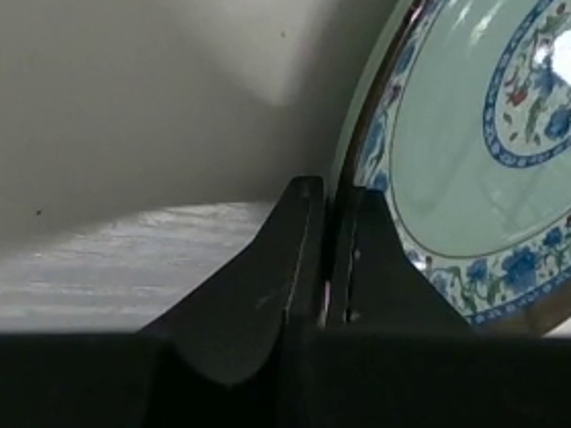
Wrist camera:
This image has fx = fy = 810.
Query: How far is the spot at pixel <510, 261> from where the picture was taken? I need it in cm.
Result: 20.6 centimetres
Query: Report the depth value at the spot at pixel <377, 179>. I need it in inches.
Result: 6.3 inches
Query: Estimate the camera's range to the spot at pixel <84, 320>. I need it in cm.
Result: 14.2 centimetres
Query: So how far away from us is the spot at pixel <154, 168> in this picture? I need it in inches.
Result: 5.1 inches
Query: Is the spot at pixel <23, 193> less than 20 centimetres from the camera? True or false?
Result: true
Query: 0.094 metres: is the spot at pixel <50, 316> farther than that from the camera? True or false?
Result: true
